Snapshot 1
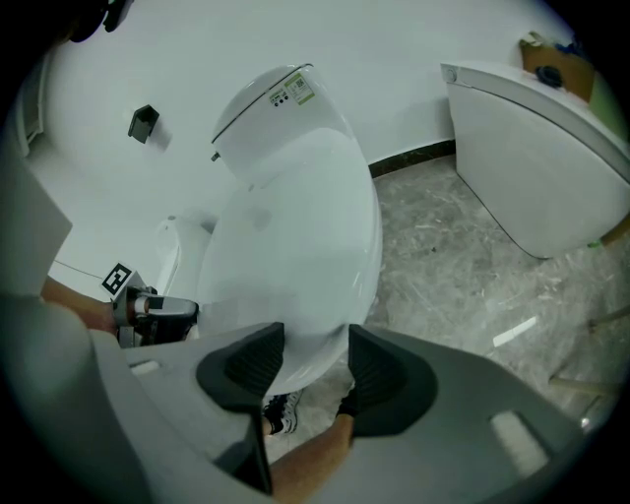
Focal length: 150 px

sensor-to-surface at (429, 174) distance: 60.5 cm
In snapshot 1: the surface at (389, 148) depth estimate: 63.4 cm
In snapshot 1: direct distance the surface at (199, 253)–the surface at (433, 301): 123.7 cm
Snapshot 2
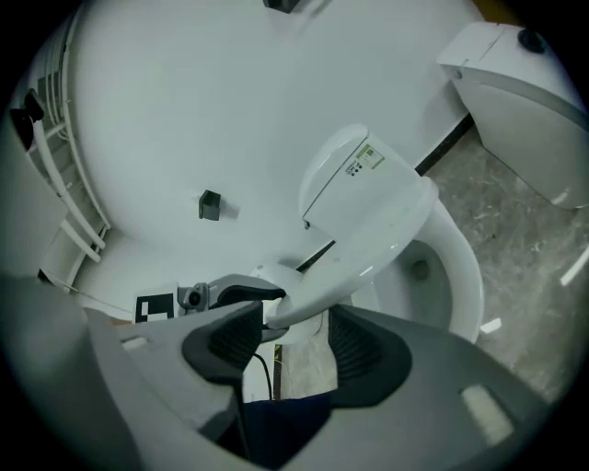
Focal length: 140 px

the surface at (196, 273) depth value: 153.2 cm
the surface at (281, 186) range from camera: 79.1 cm
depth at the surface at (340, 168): 39.2 cm
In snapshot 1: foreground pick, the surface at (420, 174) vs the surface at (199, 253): the surface at (420, 174)
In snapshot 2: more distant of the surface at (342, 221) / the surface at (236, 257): the surface at (236, 257)
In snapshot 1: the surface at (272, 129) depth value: 34.1 cm
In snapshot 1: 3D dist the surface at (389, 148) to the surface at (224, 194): 104.8 cm
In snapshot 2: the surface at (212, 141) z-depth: 57.1 cm
